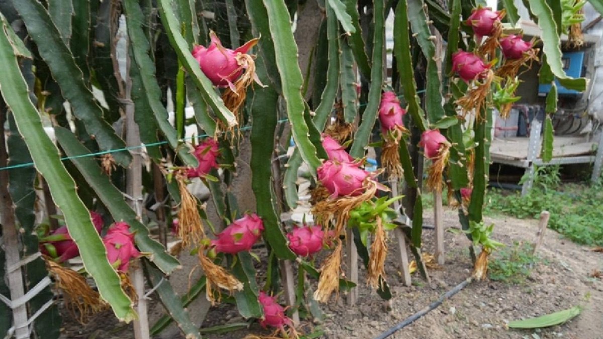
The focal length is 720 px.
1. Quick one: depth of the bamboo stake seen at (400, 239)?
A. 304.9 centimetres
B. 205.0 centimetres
B.
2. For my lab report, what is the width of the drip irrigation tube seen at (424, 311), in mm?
15 millimetres
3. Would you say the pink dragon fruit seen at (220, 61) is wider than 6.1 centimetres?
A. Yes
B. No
A.
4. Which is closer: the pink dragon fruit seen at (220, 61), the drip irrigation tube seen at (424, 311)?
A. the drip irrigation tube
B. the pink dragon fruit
B.
